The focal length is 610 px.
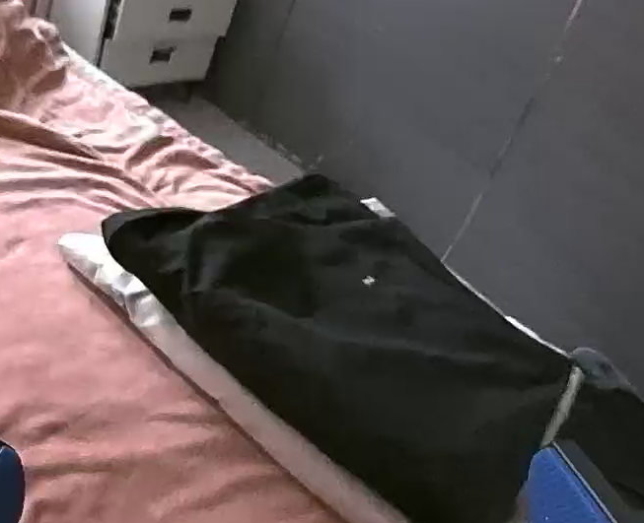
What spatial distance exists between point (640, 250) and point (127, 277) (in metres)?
1.111

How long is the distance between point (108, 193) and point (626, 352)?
117.1 centimetres

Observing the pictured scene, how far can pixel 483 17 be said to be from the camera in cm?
124.9

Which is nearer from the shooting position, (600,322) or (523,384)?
(523,384)

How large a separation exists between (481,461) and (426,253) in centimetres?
22.0

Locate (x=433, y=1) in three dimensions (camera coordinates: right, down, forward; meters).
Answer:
(0.269, -0.606, 1.304)

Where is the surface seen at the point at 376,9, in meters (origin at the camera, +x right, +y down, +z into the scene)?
(0.142, -0.619, 1.390)

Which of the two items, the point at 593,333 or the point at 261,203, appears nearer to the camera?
the point at 261,203

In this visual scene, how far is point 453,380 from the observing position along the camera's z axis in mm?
441

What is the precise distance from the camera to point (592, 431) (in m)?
1.102

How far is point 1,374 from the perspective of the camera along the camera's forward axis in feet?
1.295

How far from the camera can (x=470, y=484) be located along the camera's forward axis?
38.0cm

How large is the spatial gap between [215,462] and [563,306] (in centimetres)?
112.2

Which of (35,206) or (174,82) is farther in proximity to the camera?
(174,82)

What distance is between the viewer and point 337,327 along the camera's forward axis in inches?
17.36

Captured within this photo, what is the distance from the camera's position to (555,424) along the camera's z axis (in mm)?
441

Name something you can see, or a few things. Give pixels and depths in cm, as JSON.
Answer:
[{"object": "folded black garment", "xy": [346, 330], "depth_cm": 44.2}, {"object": "white nightstand", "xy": [148, 26], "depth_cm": 140.3}, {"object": "folded beige garment", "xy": [295, 439], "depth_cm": 41.4}]

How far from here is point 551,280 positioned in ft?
4.371
